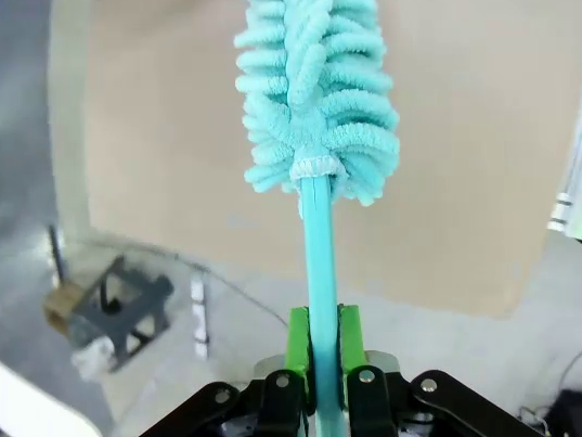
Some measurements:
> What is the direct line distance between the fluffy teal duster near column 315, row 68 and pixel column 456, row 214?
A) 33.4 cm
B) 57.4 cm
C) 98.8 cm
A
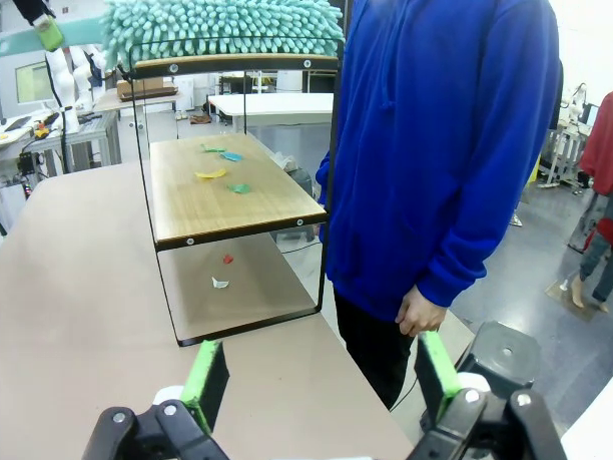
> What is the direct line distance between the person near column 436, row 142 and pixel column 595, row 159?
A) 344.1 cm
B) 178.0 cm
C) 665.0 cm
B
